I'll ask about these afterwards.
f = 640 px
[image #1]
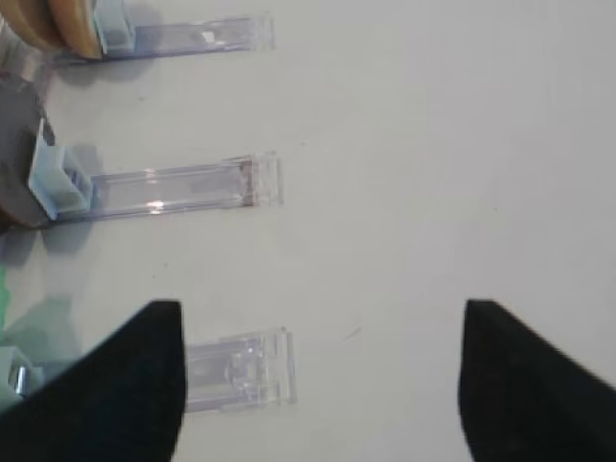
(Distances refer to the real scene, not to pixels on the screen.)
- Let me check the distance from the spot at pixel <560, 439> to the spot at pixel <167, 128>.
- 39.3 cm
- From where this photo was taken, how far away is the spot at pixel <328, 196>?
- 39.6 cm
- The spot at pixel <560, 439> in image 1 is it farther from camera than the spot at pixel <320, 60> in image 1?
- nope
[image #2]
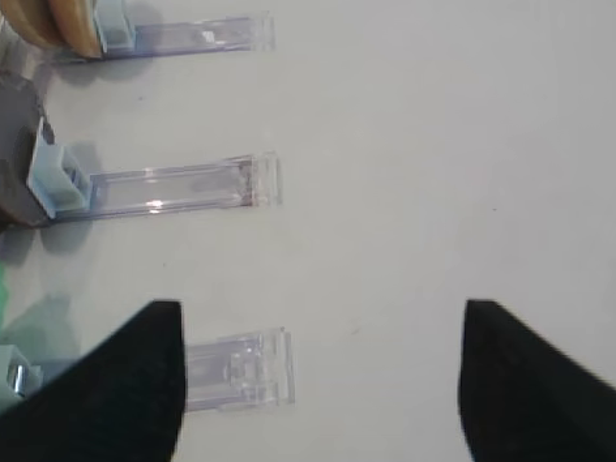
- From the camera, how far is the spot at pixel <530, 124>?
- 42.0 cm
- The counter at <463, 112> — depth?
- 43.0 cm
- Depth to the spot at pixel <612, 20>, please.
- 47.4 cm
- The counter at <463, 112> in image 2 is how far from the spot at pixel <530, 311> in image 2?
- 15.1 cm
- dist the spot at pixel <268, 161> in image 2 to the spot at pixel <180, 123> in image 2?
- 7.2 cm
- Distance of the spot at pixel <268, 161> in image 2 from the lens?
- 41.5 cm
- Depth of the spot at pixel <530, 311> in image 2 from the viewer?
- 34.4 cm
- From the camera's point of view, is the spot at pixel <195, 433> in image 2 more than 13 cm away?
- yep
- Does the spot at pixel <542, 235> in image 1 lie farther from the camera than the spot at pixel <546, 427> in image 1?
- yep
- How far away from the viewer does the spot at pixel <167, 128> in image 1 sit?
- 43.8 cm
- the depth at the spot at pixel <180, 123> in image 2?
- 44.0 cm
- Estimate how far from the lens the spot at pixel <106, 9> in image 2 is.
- 45.2 cm
